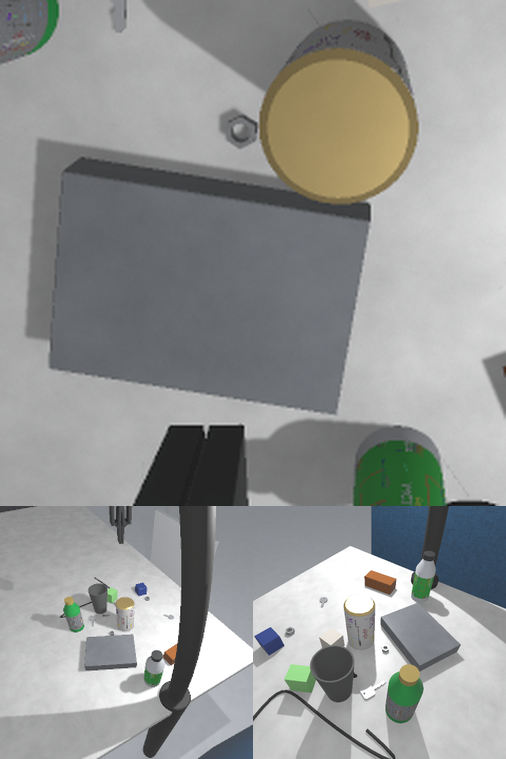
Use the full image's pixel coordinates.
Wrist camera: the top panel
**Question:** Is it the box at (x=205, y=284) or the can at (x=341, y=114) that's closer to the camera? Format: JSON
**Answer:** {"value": "can"}

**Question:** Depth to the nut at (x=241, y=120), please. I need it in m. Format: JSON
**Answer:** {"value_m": 0.446}

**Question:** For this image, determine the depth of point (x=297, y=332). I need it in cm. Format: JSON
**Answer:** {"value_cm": 46.5}

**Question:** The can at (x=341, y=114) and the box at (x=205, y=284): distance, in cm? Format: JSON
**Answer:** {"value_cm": 16.8}

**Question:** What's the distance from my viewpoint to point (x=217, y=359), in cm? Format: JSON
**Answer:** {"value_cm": 47.8}

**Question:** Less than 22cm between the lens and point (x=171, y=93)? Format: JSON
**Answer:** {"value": false}

